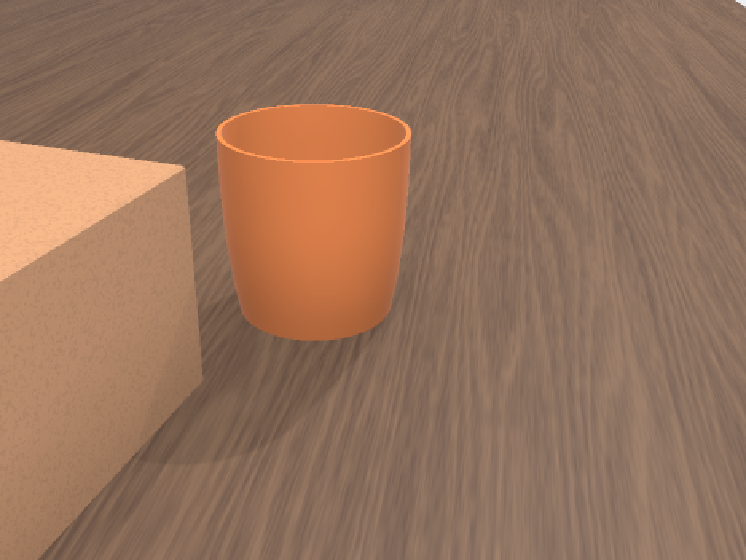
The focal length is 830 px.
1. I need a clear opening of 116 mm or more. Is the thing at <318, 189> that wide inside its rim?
no
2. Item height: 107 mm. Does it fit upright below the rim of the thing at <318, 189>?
no
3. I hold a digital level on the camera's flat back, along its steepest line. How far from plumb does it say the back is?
27 degrees
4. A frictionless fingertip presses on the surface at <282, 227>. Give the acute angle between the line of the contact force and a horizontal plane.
2 degrees
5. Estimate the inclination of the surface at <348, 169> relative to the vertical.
1 degree
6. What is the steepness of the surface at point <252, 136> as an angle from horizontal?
90 degrees
